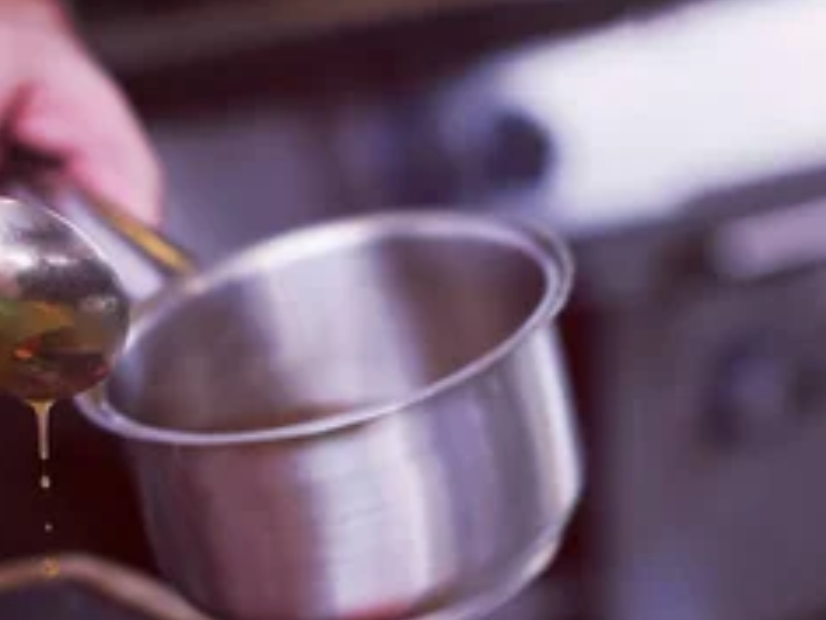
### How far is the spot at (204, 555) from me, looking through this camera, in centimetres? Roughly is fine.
114 centimeters, roughly.

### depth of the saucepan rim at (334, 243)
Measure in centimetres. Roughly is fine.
Close to 123 centimeters.

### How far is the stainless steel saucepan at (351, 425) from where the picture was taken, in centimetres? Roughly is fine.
Roughly 109 centimeters from the viewpoint.

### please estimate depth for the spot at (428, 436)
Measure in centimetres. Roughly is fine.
111 centimeters, roughly.

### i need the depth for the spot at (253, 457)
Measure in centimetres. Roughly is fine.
Maybe 110 centimeters.

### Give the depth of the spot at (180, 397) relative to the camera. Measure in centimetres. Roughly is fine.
Around 121 centimeters.

